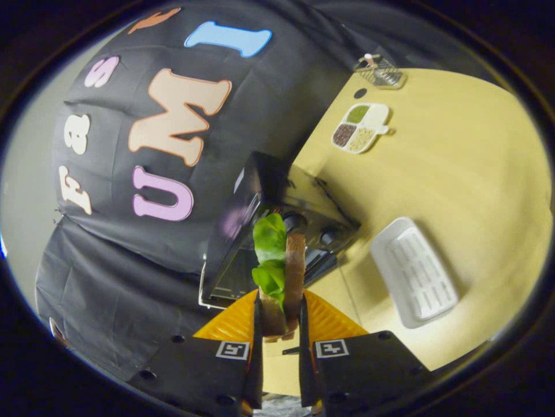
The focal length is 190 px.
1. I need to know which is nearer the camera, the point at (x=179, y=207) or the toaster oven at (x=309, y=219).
the toaster oven at (x=309, y=219)
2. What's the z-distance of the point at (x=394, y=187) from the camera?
around 0.275 meters
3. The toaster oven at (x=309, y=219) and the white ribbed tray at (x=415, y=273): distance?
around 0.174 meters
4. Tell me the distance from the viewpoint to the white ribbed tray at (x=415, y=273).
around 0.190 meters
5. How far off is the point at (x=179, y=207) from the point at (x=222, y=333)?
around 0.825 meters
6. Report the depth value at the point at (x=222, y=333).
around 0.074 meters
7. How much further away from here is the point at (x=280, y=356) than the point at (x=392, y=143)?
around 0.047 meters
